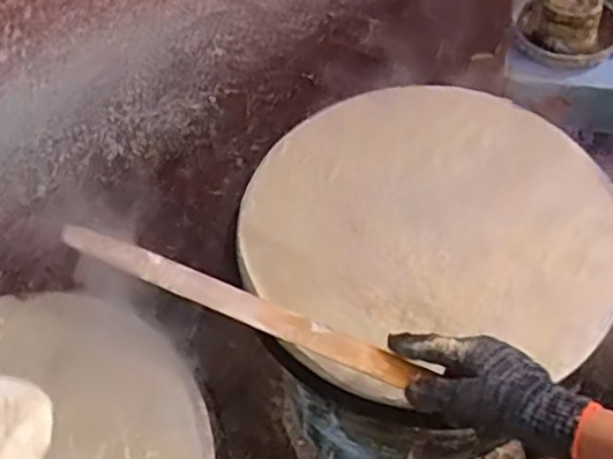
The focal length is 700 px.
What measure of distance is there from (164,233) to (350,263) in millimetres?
695

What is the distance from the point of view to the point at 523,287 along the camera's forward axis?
2.166 feet

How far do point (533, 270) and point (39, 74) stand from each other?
2.080 ft

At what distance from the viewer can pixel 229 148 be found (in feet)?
4.158

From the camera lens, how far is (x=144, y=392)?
25.03 inches

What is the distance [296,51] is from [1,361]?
0.759 meters

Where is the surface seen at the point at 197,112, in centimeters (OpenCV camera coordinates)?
(-17.6, -19.0, 113.8)

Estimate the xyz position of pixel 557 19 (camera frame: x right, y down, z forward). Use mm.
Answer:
(313, -263, 886)

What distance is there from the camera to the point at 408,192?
74.3cm

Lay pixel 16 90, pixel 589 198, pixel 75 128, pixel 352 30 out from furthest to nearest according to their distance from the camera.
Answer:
pixel 352 30, pixel 75 128, pixel 16 90, pixel 589 198

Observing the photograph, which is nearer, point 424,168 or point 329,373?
point 329,373

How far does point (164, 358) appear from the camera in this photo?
661 mm

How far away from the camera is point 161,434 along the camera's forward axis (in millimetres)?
611

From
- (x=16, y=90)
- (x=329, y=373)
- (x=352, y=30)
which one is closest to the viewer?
(x=329, y=373)

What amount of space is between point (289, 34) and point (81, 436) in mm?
783

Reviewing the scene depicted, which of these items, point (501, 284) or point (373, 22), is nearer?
point (501, 284)

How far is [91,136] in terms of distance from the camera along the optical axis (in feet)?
3.319

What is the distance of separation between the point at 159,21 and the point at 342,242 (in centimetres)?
46.2

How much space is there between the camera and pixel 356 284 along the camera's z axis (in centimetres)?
68.1

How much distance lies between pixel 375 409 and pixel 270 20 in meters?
0.700

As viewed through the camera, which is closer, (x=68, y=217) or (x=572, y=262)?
(x=572, y=262)

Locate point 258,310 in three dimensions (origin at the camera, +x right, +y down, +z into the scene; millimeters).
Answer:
(-43, 71, 615)

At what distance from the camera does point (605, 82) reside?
90.1 centimetres
